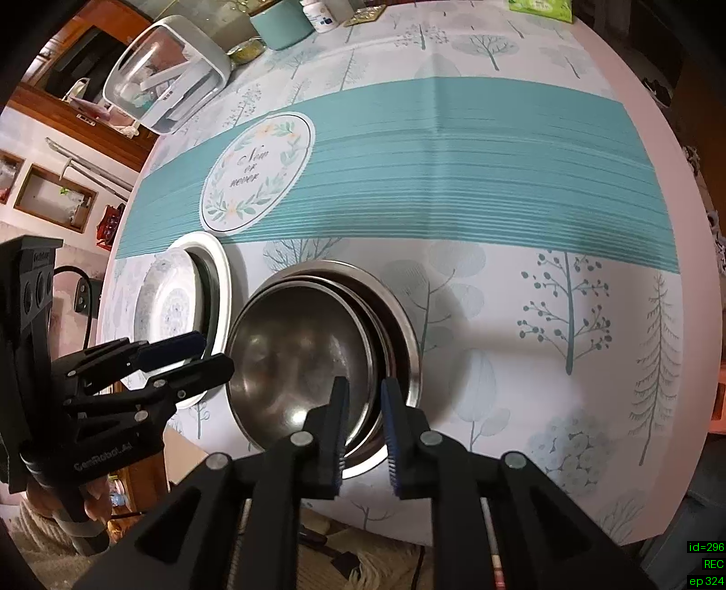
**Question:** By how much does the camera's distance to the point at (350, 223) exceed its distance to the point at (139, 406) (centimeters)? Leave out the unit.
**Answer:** 15.0

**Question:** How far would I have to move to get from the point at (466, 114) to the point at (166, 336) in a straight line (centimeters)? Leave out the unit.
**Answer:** 44.7

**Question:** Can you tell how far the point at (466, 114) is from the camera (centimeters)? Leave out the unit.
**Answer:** 21.8

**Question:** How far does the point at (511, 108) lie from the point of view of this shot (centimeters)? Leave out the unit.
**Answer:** 20.2

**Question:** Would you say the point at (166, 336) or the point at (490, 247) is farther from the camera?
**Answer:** point at (166, 336)

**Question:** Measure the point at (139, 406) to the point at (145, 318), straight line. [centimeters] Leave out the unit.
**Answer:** 31.2

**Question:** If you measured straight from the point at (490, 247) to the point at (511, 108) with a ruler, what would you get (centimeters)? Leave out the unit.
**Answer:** 17.4

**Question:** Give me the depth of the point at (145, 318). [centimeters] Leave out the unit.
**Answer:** 31.4

